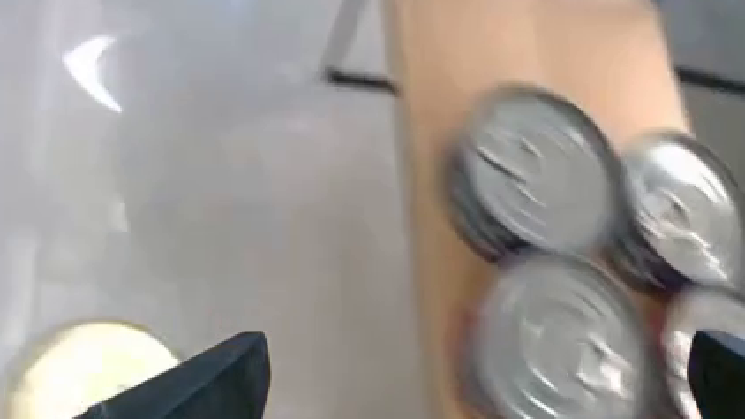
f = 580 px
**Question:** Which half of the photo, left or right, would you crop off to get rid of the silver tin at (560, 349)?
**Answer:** Right.

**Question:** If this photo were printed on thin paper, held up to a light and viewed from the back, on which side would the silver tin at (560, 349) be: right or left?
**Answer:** Left.

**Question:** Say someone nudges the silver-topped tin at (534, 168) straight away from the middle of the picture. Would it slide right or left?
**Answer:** Right.

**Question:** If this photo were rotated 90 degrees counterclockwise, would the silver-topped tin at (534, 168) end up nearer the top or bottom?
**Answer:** Top.

